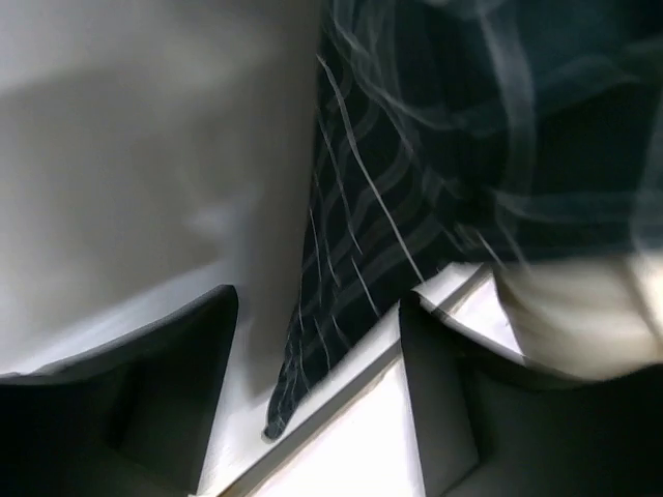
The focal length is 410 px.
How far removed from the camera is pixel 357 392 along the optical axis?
0.287 meters

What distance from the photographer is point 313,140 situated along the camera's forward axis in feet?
0.524

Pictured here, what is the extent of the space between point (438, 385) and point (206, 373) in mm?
65

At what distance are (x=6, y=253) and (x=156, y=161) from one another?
0.047 meters

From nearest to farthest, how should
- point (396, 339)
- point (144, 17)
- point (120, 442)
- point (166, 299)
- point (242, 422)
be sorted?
1. point (120, 442)
2. point (144, 17)
3. point (166, 299)
4. point (242, 422)
5. point (396, 339)

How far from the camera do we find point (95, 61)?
102 mm

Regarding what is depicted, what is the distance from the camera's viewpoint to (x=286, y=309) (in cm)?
19.8

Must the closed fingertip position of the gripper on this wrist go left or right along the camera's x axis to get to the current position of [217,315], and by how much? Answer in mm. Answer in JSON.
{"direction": "left", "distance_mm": 29}

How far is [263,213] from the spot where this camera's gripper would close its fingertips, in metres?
0.040

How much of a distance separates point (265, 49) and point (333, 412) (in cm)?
23.2

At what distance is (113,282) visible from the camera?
13.2 cm

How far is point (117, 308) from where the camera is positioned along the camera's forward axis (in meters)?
0.137

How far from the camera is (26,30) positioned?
91 millimetres

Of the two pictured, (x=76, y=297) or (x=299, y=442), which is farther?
(x=299, y=442)

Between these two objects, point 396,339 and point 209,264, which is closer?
point 209,264

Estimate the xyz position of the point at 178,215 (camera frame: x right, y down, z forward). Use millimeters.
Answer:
(-51, -12, 137)

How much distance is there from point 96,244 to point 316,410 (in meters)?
0.193

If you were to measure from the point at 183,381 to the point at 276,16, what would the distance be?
0.113 metres

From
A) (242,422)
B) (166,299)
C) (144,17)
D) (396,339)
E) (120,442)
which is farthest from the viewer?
(396,339)

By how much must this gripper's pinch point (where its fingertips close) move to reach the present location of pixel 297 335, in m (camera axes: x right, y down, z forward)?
(-0.009, 0.024, 0.045)

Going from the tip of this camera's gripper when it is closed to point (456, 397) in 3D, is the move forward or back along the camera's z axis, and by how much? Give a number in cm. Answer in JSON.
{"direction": "back", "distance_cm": 7.0}

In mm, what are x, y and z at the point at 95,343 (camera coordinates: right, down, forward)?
(-81, 32, 138)

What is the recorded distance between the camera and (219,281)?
161 millimetres

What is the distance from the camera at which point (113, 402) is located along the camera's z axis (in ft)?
0.221

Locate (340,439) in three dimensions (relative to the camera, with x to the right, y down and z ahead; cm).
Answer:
(0.8, 13.9, 29.7)

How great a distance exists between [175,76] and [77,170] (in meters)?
0.038
